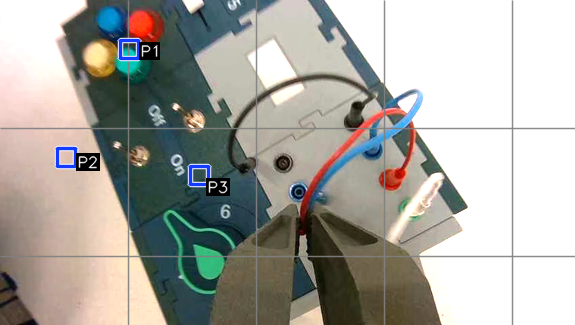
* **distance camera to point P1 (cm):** 23
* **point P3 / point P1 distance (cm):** 12
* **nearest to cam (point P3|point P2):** point P3
